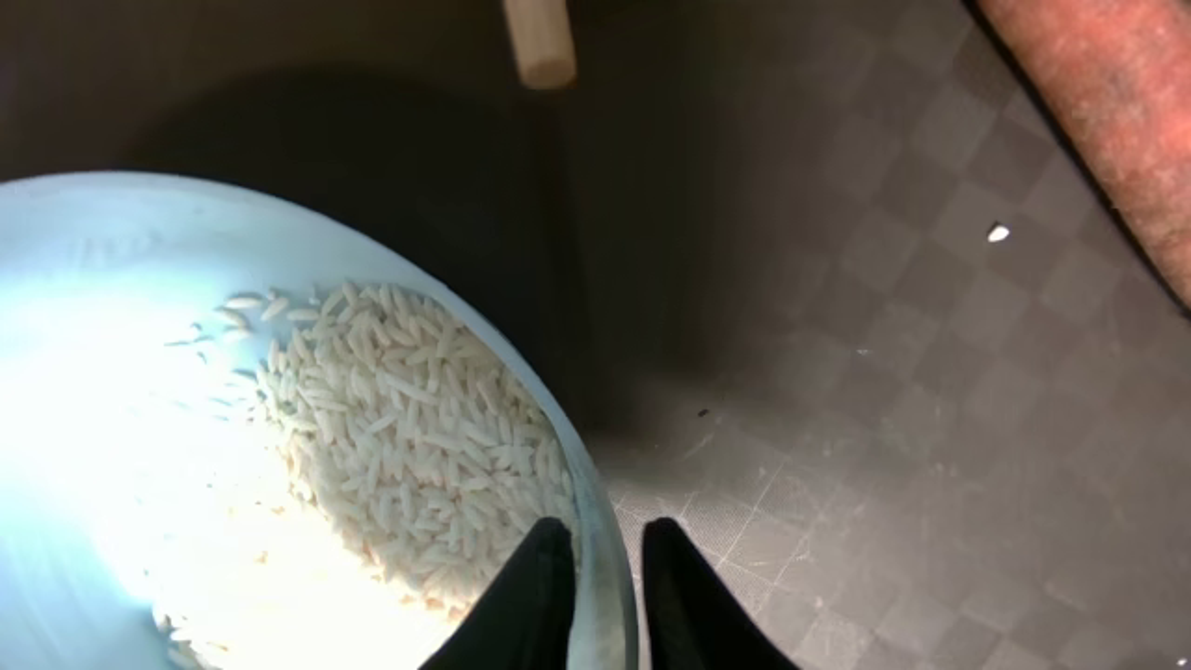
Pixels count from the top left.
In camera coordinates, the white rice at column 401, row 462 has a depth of 11.3 cm.
